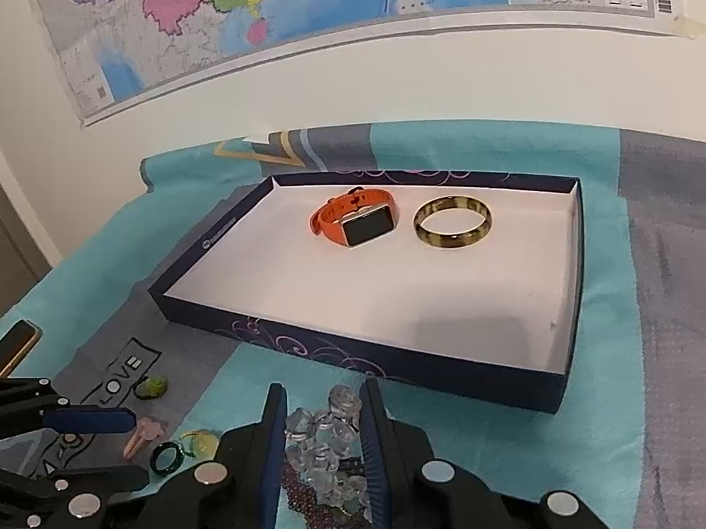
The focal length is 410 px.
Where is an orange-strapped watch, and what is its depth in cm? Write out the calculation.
Pixel: (360, 214)
Opposite edges: (317, 234), (394, 200)
Apparent span = √((394 − 317)² + (234 − 200)²) = 84 px
True span ≈ 6.9 cm
Depth = focal length × true span / apparent span = 410 × 6.9 / 84 = 33.7 cm
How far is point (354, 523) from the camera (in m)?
0.165
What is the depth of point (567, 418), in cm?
16.9
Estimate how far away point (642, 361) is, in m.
0.172
